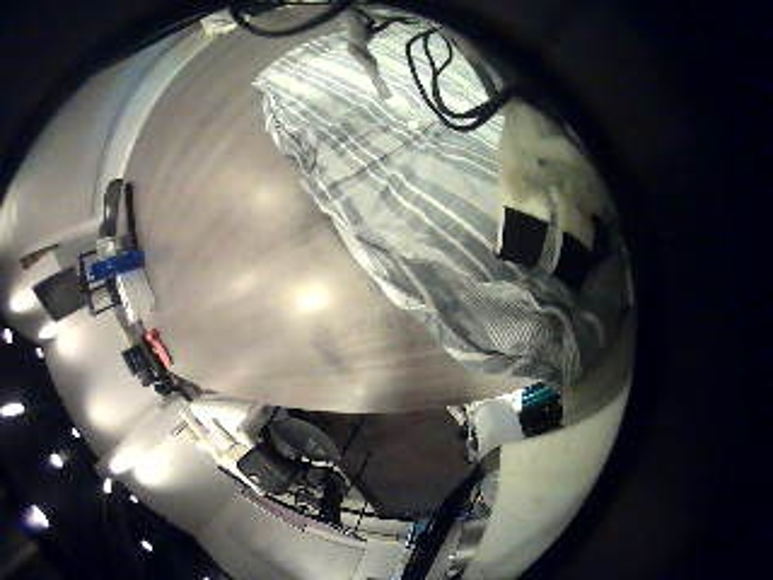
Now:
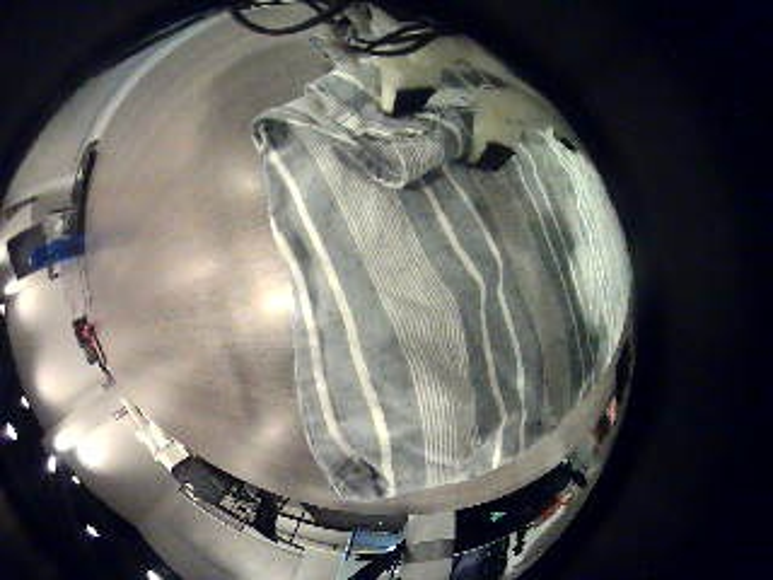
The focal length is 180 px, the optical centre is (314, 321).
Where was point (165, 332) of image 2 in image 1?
[267, 264]
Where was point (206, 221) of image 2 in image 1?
[301, 184]
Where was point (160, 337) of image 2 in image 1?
[261, 271]
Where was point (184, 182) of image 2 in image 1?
[279, 170]
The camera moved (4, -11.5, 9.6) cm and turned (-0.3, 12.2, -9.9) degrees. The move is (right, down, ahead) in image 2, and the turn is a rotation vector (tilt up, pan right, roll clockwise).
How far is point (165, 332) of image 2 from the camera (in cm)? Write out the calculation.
In image 1: (267, 264)
Lens distortion: too large to triangulate
Depth by eye ~ 14.9 cm
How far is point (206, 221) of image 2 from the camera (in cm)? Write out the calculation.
In image 1: (301, 184)
Lens distortion: too large to triangulate
Depth by eye ~ 9.3 cm
